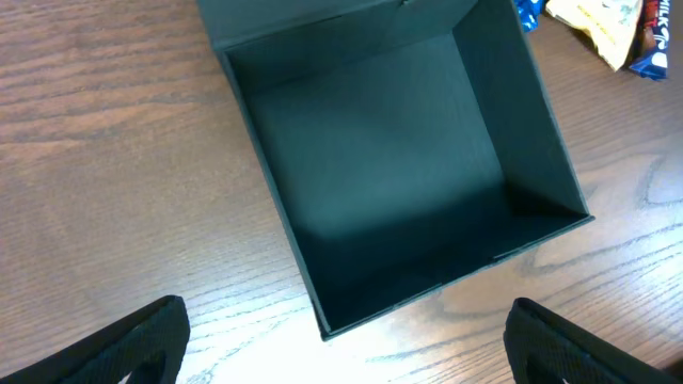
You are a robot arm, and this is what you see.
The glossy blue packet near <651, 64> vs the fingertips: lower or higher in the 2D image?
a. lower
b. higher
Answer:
b. higher
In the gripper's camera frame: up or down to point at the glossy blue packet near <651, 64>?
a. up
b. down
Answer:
a. up
